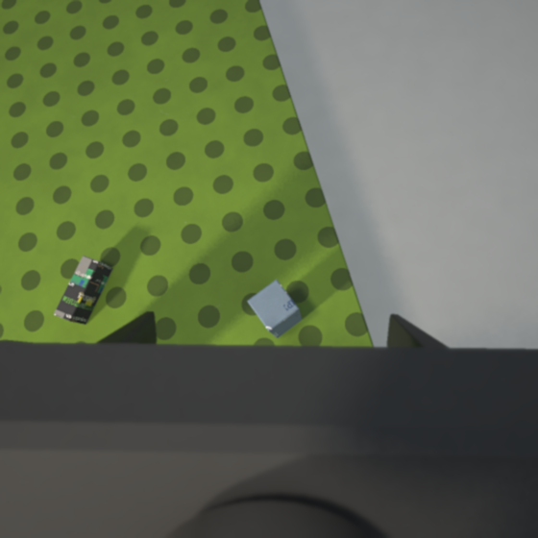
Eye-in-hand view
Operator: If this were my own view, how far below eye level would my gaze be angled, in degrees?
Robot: 73
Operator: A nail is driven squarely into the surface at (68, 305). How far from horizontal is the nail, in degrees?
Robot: 90
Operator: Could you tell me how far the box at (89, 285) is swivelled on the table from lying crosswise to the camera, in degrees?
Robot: 69
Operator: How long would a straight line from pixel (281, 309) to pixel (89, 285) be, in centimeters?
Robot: 19.0
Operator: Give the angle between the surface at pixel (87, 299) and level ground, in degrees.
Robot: 90
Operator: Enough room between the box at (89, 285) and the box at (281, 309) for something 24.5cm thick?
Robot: nope
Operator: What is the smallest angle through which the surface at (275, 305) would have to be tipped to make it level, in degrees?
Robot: 0
